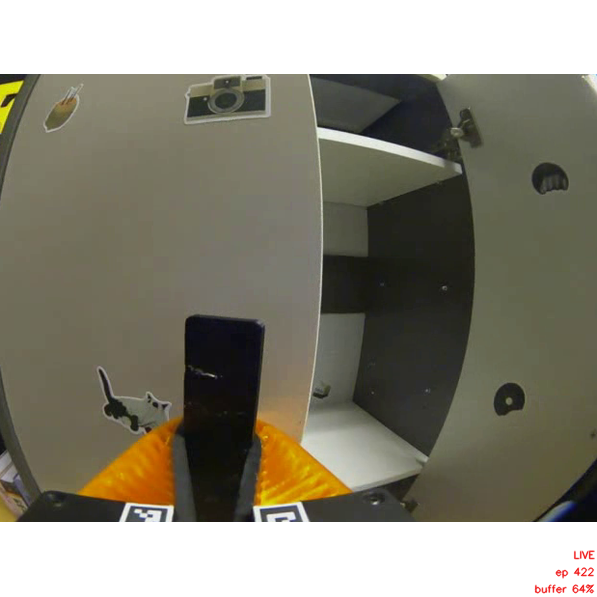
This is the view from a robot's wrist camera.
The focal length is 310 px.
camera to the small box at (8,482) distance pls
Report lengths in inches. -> Somewhere near 5.4 inches.
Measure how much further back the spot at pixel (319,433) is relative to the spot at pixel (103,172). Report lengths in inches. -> Roughly 13.0 inches.
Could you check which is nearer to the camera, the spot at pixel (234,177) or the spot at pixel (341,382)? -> Going with the spot at pixel (234,177).
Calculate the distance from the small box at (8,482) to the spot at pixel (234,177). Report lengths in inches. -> Best guess: 14.2 inches.
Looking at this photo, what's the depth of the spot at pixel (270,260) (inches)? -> Depth: 7.1 inches.
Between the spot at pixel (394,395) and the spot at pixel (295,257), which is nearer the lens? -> The spot at pixel (295,257) is nearer the lens.
